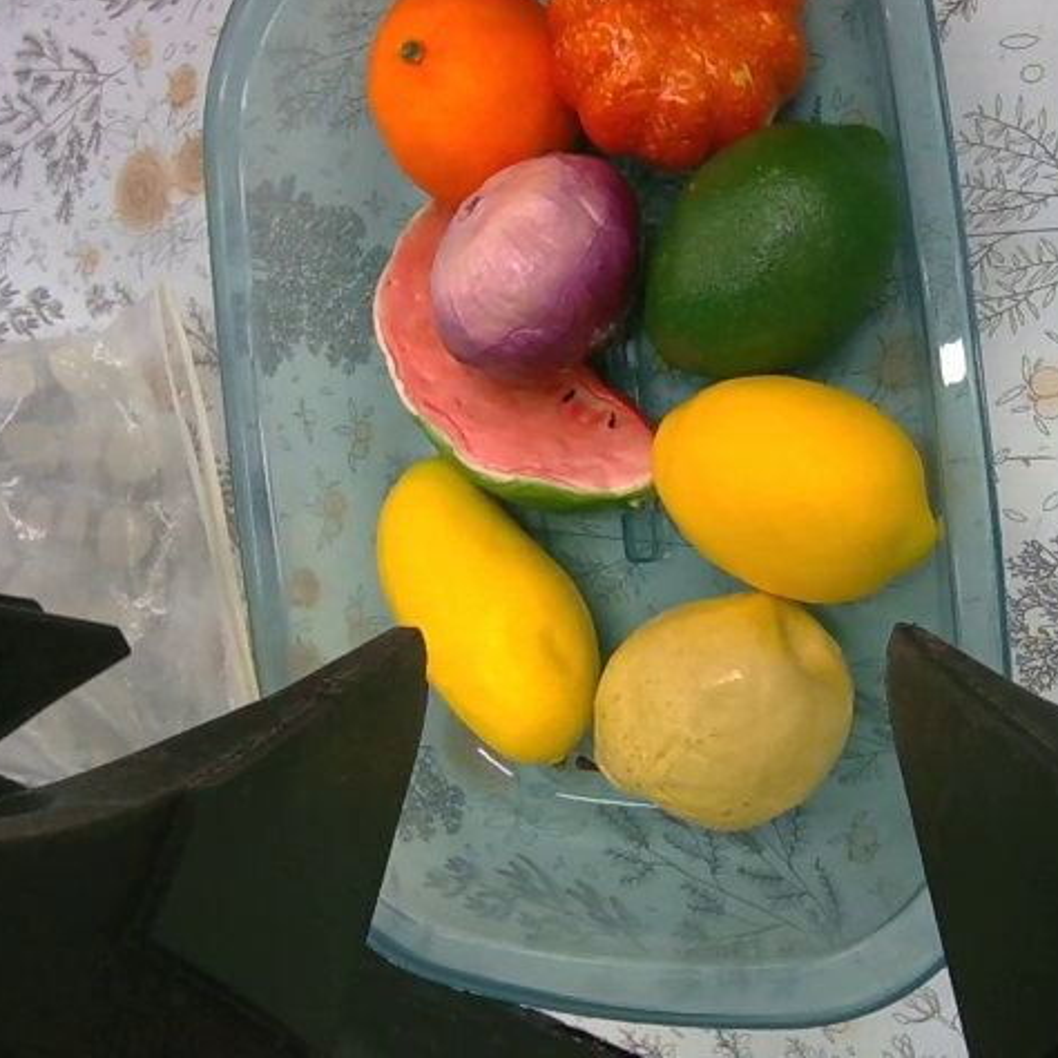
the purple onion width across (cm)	6.3
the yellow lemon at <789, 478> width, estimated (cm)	6.8
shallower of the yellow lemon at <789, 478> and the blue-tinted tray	yellow lemon
